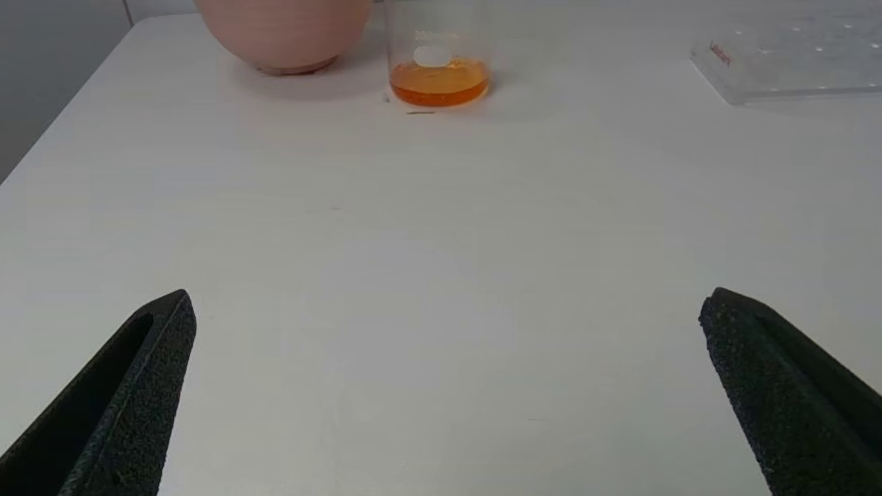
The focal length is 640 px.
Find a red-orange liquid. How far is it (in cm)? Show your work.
Location: (445, 86)
Edges: (392, 88), (489, 78)
Size in pixels = √((489 − 392)² + (88 − 78)²) = 98 px
True size ≈ 7.0 cm
Distance from the camera = focal length × true size ÷ size in pixels = 640 × 7.0 ÷ 98 = 45.7 cm
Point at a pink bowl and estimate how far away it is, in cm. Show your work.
Location: (286, 28)
Edges: (207, 24), (364, 24)
Size in pixels = 364 − 207 = 157 px
True size ≈ 11.7 cm
Distance from the camera = focal length × true size ÷ size in pixels = 640 × 11.7 ÷ 157 = 47.7 cm
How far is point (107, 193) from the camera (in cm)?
39.8
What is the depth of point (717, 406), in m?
0.257
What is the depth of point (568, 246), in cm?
33.6
